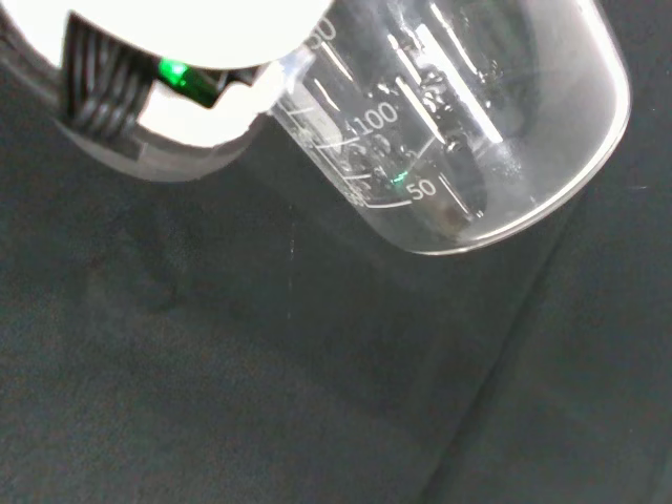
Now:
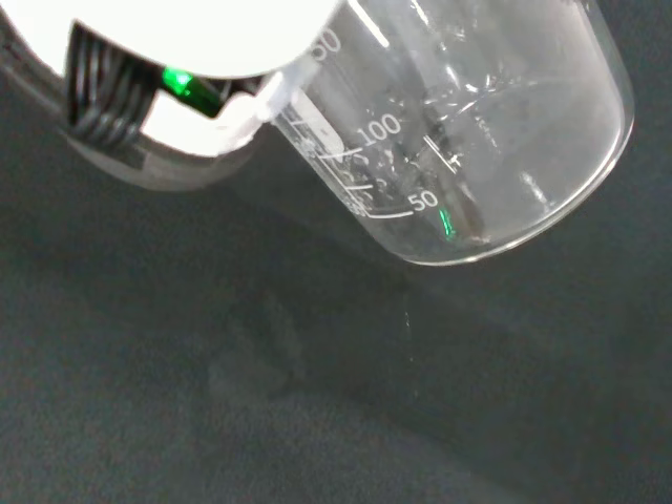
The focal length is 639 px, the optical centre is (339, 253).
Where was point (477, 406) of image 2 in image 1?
[339, 331]
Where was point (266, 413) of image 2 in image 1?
[144, 325]
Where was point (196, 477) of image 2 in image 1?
[64, 383]
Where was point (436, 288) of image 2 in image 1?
[323, 220]
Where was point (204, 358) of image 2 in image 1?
[84, 265]
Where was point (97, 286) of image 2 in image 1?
out of view
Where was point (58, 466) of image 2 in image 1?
out of view
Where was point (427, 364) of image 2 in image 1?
[304, 290]
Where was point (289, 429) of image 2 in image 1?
[165, 342]
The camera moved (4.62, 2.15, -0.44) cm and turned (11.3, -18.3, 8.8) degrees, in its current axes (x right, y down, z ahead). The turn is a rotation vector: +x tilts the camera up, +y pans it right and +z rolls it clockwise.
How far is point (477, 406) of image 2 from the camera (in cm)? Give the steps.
In image 1: (339, 331)
Lens distortion: small
Without the rotation = (339, 331) rotated by (-11.3, 18.3, -8.8) degrees = (579, 455)
Parallax in x = 579 - 477 = 102 px
Pixels from centre = 579 - 339 = 240 px
Depth = (focal length * move right - pixels from centre * move ahead) / parallax = (639 * 4.62 - 240 * (-0.44)) / 102 = (2952.18 - (-105.6)) / 102 = 3057.78 / 102 = 30.0 cm
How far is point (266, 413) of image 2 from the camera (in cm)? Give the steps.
In image 1: (144, 325)
Lens distortion: small
Without the rotation = (144, 325) rotated by (-11.3, 18.3, -8.8) degrees = (373, 466)
Parallax in x = 373 - 266 = 107 px
Pixels from centre = 373 - 339 = 34 px
Depth = (focal length * move right - pixels from centre * move ahead) / parallax = (639 * 4.62 - 34 * (-0.44)) / 107 = (2952.18 - (-14.96)) / 107 = 2967.14 / 107 = 27.7 cm
